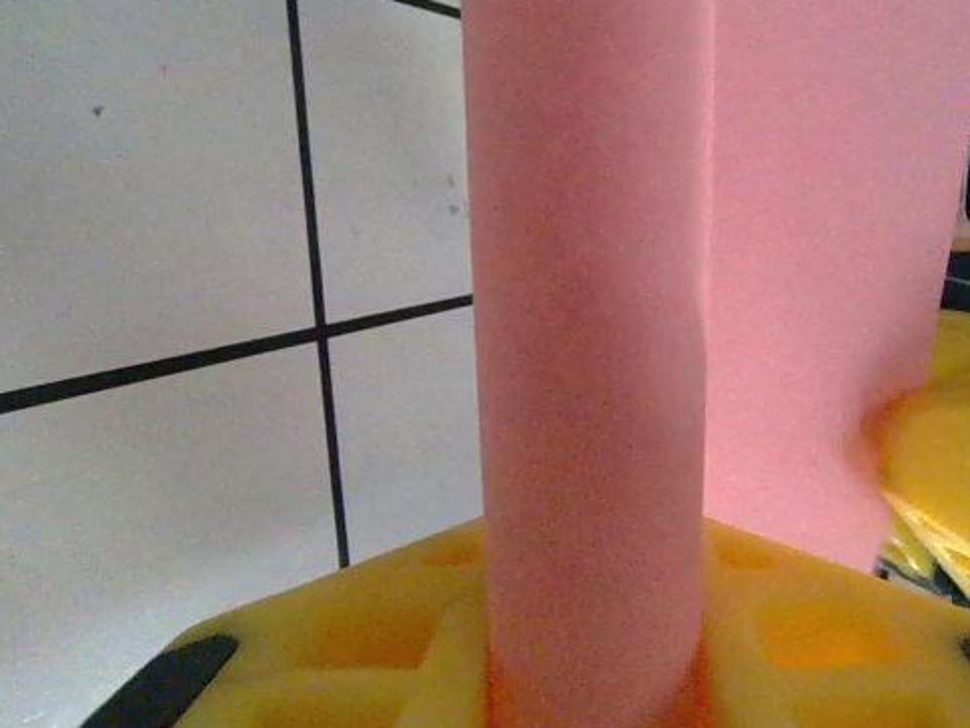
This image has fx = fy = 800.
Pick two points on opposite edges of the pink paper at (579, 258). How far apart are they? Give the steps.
Actual size ~ 1.7 cm
Endpoints: (473, 258), (702, 258)
Apparent size = 702 - 473 = 229 px
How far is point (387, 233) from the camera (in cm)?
24.3
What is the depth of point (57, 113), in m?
0.160
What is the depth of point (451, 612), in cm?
6.7
